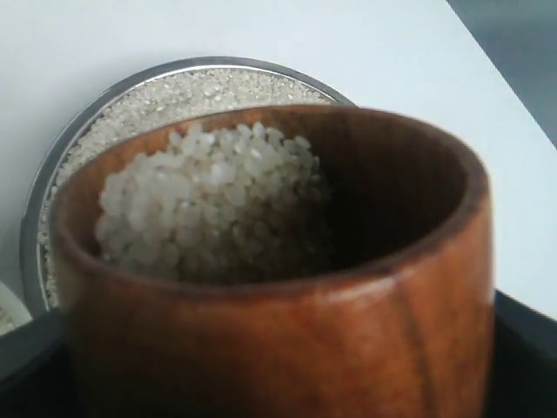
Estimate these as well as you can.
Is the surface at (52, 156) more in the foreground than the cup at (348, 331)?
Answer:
No.
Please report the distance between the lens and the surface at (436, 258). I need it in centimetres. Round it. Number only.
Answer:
6
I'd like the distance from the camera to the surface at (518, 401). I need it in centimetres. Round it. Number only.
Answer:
8
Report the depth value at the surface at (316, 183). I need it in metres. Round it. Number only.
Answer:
0.11
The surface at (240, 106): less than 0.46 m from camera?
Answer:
Yes.
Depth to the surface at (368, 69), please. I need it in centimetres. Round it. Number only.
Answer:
36
